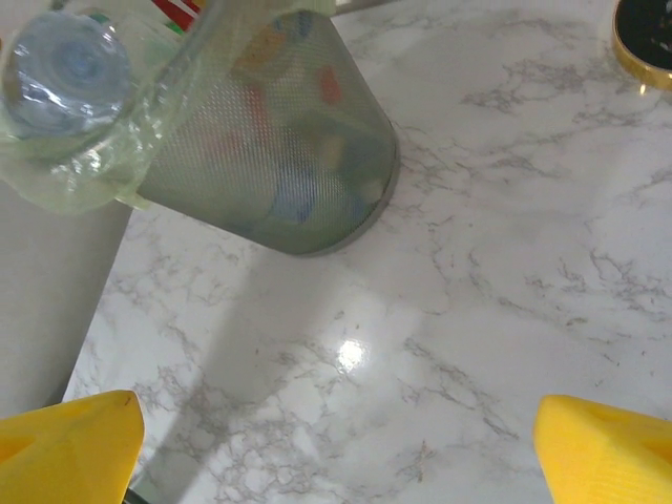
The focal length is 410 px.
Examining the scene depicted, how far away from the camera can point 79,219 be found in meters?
0.72

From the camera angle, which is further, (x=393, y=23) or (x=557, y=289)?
(x=393, y=23)

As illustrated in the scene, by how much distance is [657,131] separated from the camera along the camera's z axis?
13.78 inches

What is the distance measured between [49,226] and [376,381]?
60.8cm

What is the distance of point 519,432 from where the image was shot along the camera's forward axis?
13.12 inches

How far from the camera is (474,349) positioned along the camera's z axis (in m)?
0.37

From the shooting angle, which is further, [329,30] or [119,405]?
[329,30]

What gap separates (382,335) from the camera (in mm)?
418

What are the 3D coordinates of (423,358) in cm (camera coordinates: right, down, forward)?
(8.3, 9.8, 39.0)

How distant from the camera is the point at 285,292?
0.50m

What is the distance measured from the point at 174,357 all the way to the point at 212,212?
11.67 inches

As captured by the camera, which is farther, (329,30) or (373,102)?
(373,102)

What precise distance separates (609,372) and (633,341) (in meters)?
0.03

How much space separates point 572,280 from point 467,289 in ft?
0.29

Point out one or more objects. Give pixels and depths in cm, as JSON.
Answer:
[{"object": "table", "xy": [504, 242], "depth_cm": 38.6}]

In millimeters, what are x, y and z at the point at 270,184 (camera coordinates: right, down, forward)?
(-53, -57, 333)

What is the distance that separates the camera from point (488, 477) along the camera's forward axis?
33.4 centimetres

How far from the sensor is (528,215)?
1.253ft
